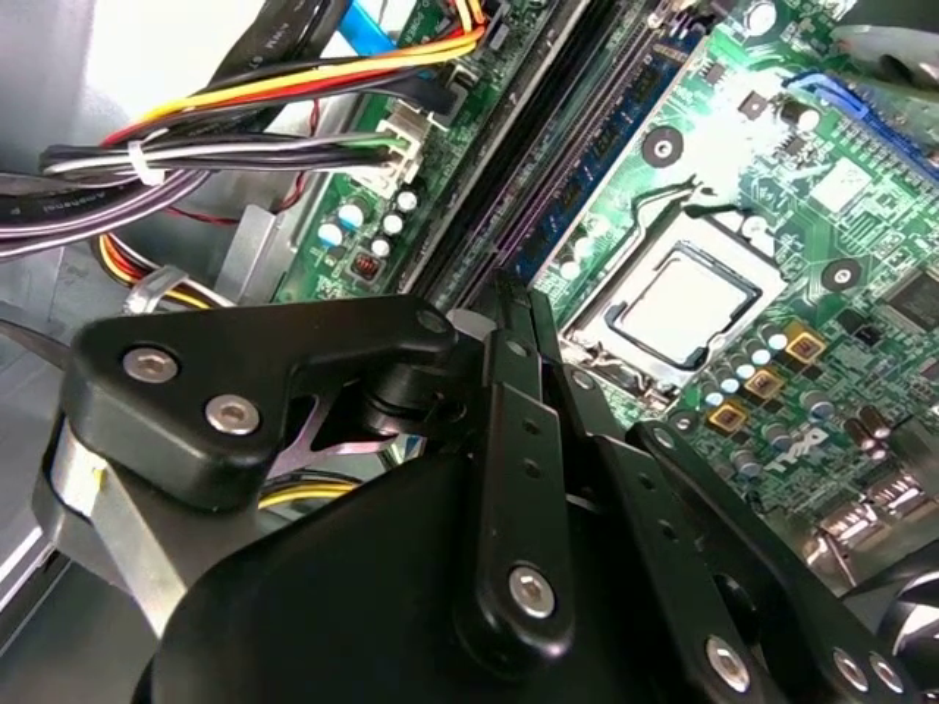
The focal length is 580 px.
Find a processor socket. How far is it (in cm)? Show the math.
Position in the image: (690, 285)
Edge pixels: (637, 372), (732, 212)
Size in the image = √((732 - 637)² + (372 - 212)²) = 186 px
Actual size ≈ 6.2 cm
Distance = focal length · actual size / size in the image = 580 · 6.2 / 186 = 19.3 cm
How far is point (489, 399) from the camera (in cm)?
10.1
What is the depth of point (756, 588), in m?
0.095
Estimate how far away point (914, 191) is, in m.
0.172
